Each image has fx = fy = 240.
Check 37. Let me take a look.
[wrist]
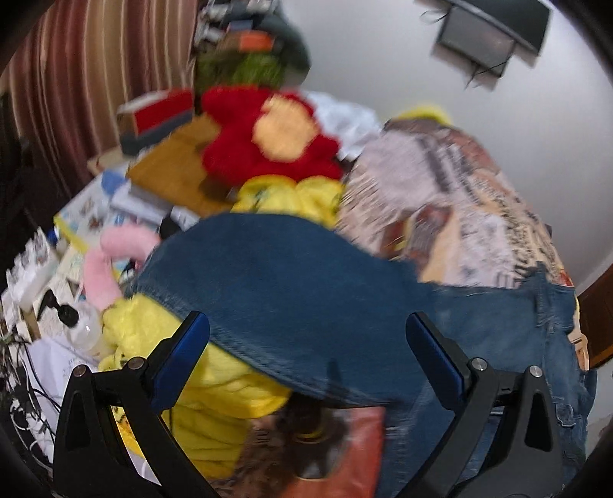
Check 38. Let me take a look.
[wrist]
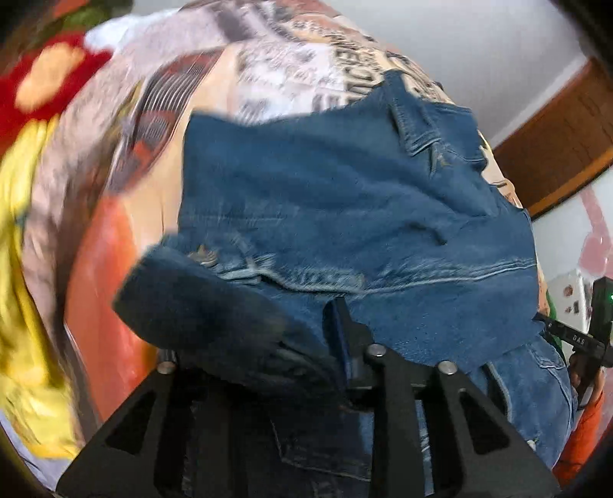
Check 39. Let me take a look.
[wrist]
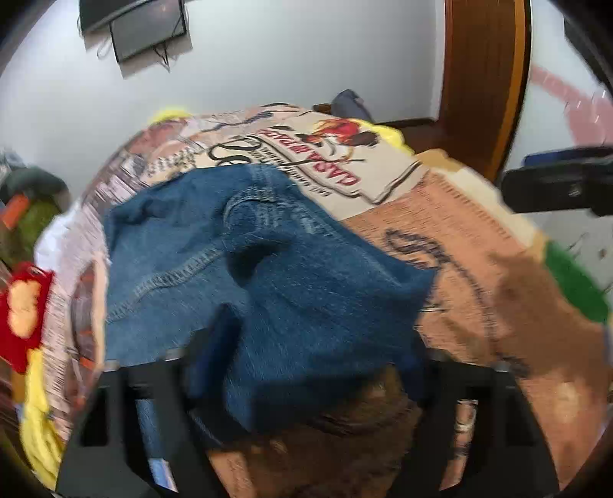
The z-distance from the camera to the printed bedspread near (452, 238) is 0.246 m.
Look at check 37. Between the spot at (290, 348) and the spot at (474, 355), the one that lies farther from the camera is the spot at (474, 355).
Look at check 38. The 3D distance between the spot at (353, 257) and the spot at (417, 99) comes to 0.217 m.
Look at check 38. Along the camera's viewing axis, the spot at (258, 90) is 0.214 m out.
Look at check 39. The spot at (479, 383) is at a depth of 0.051 m.
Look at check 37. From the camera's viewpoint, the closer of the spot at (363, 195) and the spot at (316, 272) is the spot at (316, 272).
